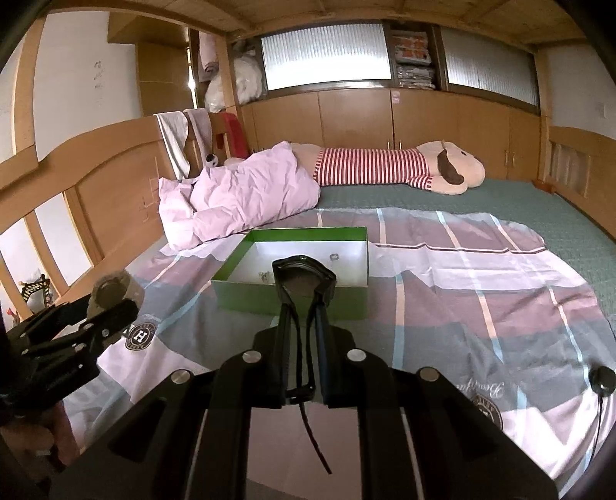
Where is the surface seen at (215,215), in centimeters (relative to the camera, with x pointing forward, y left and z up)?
(67.5, 26.8, 10.4)

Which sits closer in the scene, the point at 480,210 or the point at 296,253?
the point at 296,253

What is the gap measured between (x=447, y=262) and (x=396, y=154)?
2.267 ft

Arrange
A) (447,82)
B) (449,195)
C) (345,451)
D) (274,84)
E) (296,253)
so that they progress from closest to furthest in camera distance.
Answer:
(345,451)
(296,253)
(449,195)
(447,82)
(274,84)

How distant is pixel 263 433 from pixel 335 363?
0.251 meters

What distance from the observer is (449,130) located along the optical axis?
979mm

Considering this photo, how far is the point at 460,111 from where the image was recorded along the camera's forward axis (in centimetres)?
90.1

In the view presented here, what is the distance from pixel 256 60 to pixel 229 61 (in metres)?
0.174

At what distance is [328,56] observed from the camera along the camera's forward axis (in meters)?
0.978

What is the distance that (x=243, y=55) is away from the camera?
3.395ft

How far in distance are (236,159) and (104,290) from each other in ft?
3.501

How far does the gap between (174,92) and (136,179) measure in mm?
2123

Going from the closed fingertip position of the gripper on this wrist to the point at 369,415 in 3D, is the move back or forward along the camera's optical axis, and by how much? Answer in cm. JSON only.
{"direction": "back", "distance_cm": 8.3}

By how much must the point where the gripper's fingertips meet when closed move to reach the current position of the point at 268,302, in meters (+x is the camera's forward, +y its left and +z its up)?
(0.266, 0.063, -0.053)

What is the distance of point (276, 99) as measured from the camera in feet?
3.619

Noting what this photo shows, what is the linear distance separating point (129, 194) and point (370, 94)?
1162mm

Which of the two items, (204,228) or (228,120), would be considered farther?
(228,120)

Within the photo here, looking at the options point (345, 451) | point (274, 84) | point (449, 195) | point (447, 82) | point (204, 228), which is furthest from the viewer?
point (274, 84)

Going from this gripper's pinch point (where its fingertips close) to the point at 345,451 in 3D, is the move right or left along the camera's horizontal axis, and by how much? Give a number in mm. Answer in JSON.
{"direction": "right", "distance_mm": 45}

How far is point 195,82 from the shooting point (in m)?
1.143

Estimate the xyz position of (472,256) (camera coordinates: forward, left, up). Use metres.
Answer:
(0.463, -0.401, -0.015)

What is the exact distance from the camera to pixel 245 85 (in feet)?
3.484

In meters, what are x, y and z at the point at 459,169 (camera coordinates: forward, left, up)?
(0.805, -0.656, 0.343)

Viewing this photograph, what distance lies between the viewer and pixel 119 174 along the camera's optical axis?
1.735ft

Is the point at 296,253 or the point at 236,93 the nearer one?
the point at 296,253

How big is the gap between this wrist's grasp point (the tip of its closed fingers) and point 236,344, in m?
0.281

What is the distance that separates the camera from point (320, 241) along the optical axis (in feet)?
1.788
